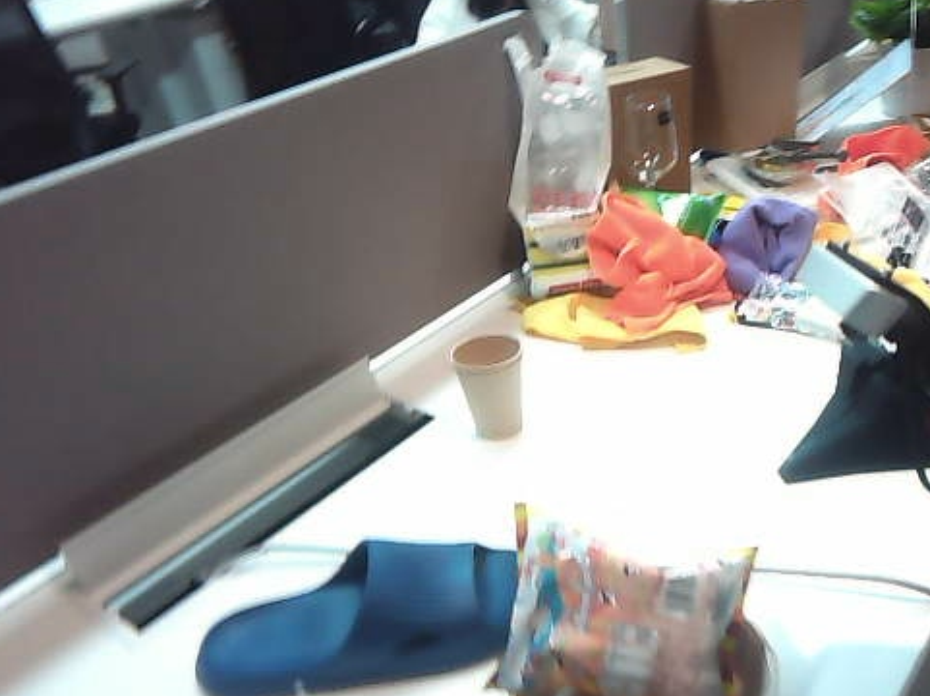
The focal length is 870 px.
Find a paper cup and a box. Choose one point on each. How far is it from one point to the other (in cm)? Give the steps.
Paper cup: pixel (484, 364), depth ≈ 93.7 cm
Box: pixel (751, 45), depth ≈ 142.2 cm
Difference in the image plane ≈ 65.9 cm
Depth difference = 142.2 - 93.7 = 48.5 cm
Distance = √(difference in the image plane² + depth difference²) = √(65.9² + 48.5²) = 81.8 cm
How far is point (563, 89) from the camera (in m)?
1.112
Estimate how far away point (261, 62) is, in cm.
319.7
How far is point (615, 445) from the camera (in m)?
0.931
